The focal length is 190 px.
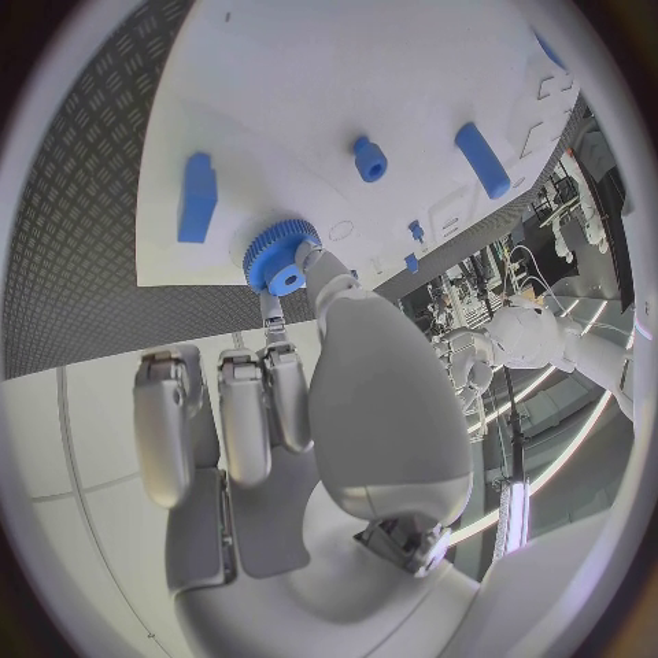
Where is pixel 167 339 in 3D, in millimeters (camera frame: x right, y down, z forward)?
(-192, 10, 183)

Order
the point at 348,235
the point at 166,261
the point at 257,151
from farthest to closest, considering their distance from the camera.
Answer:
the point at 348,235, the point at 166,261, the point at 257,151

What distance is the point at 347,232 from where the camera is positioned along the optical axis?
0.525 feet

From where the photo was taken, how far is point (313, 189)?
0.101 meters

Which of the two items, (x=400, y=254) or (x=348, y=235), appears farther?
(x=400, y=254)

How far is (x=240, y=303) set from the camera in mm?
205

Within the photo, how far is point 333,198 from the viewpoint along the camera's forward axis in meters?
0.114

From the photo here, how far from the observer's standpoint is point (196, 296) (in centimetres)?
14.8

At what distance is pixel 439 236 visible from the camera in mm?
229

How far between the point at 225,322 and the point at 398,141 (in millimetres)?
239

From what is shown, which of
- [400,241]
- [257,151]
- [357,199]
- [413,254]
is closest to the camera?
[257,151]

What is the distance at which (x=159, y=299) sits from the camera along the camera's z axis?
122 millimetres

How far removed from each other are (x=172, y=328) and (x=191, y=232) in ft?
0.539

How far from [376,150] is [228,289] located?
15.9 cm

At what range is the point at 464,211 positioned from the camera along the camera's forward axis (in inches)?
7.23

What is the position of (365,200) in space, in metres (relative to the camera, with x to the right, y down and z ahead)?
(0.032, -0.078, 0.126)

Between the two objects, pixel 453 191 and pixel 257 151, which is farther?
pixel 453 191

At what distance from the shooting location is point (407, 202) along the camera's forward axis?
146mm

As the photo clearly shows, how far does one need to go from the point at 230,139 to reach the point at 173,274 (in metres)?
0.094

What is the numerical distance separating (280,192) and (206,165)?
0.046 meters

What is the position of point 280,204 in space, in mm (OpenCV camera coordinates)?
(-26, -61, 102)

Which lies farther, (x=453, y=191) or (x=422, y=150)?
(x=453, y=191)

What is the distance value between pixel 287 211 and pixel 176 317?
14.8cm
